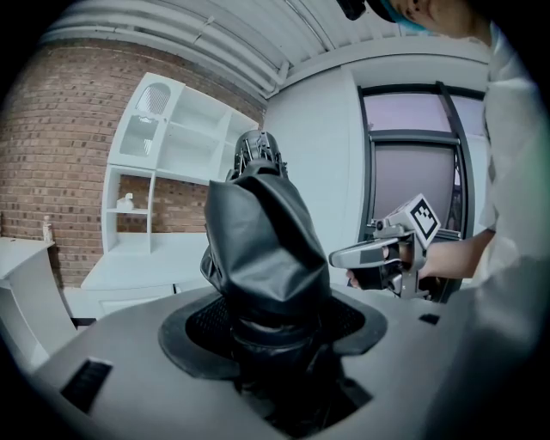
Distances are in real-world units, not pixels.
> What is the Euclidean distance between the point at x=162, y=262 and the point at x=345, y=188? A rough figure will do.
130 cm.
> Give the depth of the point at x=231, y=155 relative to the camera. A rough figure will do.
118 cm.
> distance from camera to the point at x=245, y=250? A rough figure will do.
8 cm.
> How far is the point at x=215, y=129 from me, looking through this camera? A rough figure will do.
103 cm.
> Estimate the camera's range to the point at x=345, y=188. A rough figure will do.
90 cm.
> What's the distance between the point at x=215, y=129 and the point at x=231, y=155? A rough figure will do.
31 cm.
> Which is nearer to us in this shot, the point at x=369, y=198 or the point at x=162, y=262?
The point at x=162, y=262.
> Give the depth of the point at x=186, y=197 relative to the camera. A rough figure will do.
103 cm.
